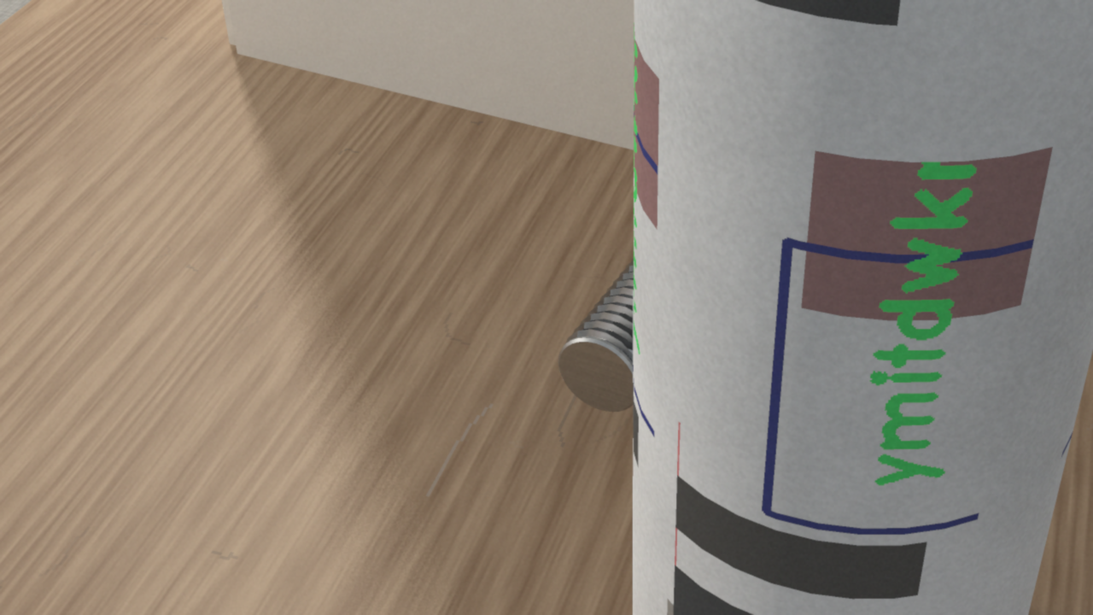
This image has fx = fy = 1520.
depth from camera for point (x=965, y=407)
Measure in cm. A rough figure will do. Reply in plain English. Point (x=965, y=407) sits 15 cm from the camera.
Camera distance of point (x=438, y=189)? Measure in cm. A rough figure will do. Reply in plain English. Point (x=438, y=189) appears at a camera distance of 34 cm.
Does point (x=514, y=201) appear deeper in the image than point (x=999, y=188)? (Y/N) Y.
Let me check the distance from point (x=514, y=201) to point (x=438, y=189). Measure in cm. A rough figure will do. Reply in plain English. The distance separating point (x=514, y=201) and point (x=438, y=189) is roughly 2 cm.
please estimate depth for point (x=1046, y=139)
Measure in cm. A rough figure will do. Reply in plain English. The depth of point (x=1046, y=139) is 14 cm.
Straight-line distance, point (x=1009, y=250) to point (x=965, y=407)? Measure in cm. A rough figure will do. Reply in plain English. A straight line from point (x=1009, y=250) to point (x=965, y=407) would be 2 cm long.
